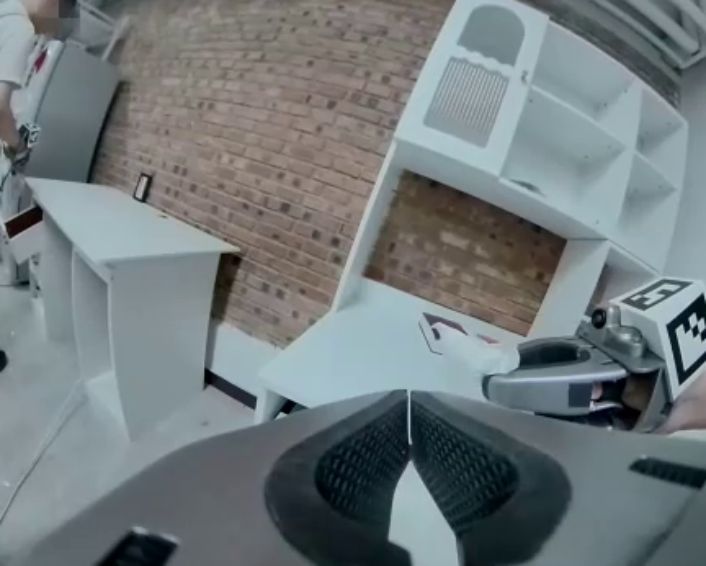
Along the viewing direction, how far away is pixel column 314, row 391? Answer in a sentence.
The range from the camera to pixel column 314, row 391 is 37.8 cm.
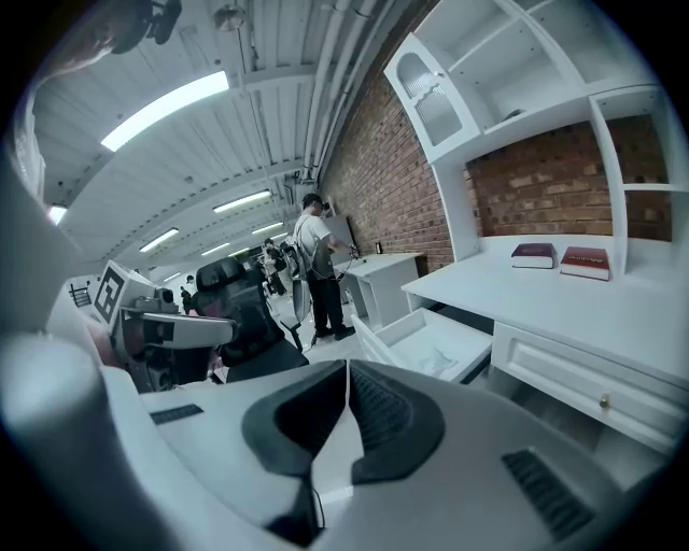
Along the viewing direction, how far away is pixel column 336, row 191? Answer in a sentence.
The range from the camera to pixel column 336, row 191 is 273.5 cm.
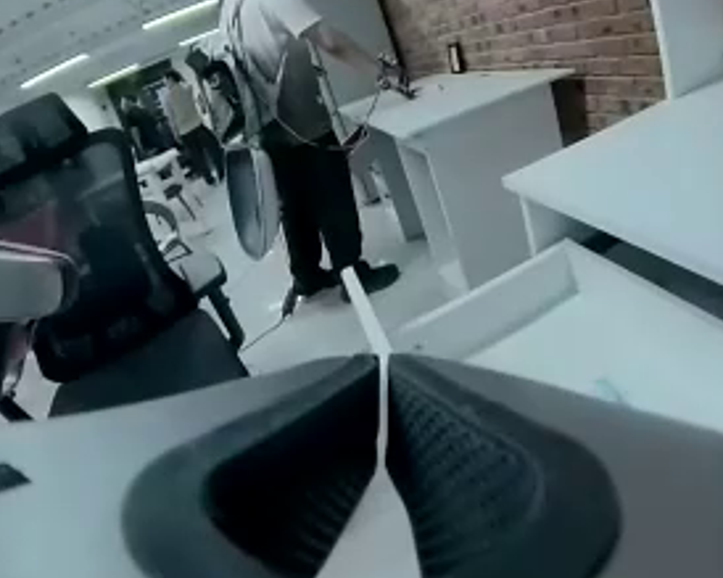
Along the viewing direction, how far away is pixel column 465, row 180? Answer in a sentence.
The range from the camera to pixel column 465, row 180 is 110.0 cm.
